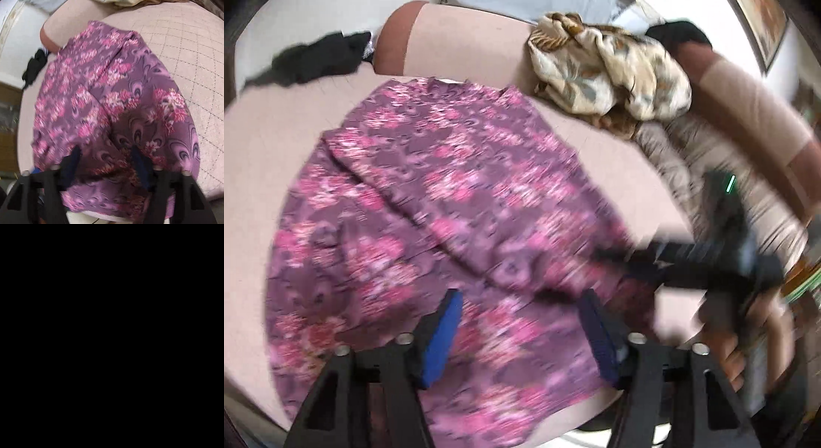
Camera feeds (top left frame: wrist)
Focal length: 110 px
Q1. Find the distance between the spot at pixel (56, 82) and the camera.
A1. 28.0 cm

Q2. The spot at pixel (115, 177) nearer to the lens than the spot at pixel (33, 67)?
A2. Yes

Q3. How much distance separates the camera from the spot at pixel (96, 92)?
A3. 19.1 cm

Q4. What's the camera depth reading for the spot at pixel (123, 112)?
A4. 16.0 cm

